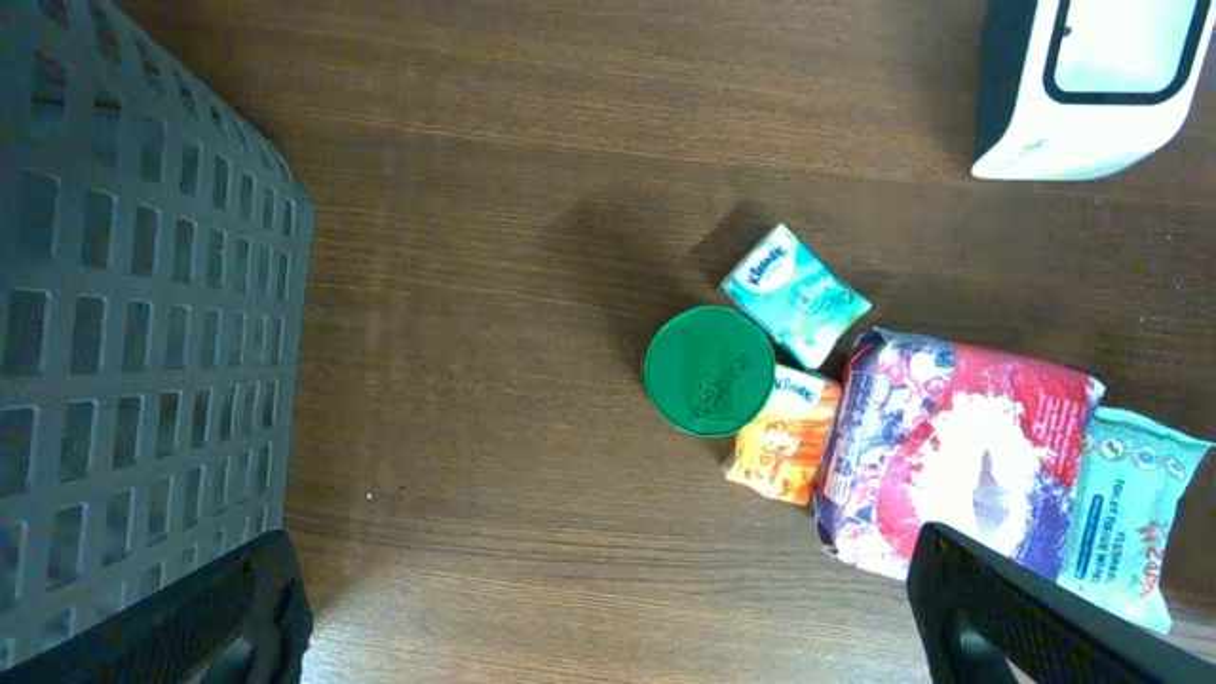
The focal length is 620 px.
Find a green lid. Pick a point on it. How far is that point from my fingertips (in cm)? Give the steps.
Where the fingertips would meet: pixel (604, 561), depth ≈ 9.5 cm
Green lid: pixel (707, 369), depth ≈ 31.0 cm
Forward = object depth - fingertip depth = 31.0 - 9.5 = 21.5 cm
Right of the fingertips ≈ 5.0 cm
Down from the fingertips ≈ -2.1 cm
Straight-line distance = sqrt(forward^2 + right^2 + down^2) = sqrt(21.5^2 + 5.0^2 + (-2.1)^2) = 22.2 cm
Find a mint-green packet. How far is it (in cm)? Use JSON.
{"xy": [1142, 458], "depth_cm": 34.3}
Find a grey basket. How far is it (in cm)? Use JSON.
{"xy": [158, 211], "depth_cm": 24.2}
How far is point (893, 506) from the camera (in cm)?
32.9
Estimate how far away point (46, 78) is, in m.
0.186
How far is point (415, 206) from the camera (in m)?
0.402
